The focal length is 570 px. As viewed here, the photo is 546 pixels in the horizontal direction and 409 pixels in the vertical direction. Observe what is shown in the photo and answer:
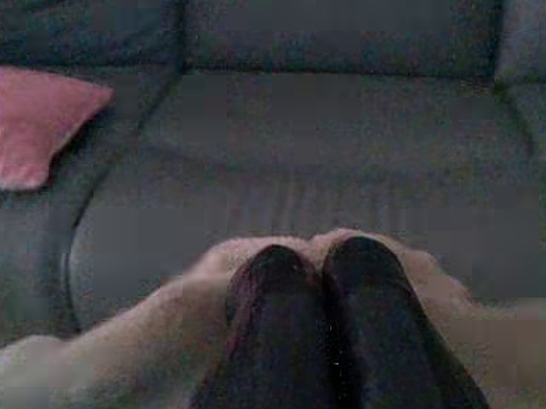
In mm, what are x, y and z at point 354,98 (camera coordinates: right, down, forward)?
(123, -160, 855)

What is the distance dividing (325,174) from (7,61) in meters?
0.627

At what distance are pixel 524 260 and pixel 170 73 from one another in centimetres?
65.0

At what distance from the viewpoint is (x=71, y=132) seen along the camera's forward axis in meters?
0.710

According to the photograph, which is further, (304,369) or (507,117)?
(507,117)

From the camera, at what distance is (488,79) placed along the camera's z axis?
923mm

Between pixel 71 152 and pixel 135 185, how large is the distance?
119mm

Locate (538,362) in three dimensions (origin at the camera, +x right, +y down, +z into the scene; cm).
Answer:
(4.5, 2.7, 9.5)

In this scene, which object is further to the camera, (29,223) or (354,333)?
(29,223)

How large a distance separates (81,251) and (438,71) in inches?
24.79

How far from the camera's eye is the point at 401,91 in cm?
87.4

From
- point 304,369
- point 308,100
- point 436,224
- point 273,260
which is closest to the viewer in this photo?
point 304,369

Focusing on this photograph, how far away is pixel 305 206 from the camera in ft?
2.052

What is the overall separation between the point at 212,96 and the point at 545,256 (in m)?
0.528

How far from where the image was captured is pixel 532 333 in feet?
0.320

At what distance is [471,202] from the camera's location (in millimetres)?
624

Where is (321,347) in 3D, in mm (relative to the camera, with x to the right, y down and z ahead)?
(6, 17, 66)

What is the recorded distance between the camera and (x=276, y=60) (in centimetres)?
94.3

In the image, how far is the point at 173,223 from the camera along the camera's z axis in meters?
0.612

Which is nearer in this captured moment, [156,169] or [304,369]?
[304,369]

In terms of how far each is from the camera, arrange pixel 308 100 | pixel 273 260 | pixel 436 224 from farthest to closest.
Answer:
pixel 308 100 → pixel 436 224 → pixel 273 260

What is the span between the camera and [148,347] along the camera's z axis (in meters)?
0.092

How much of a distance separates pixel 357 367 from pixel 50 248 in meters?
0.594
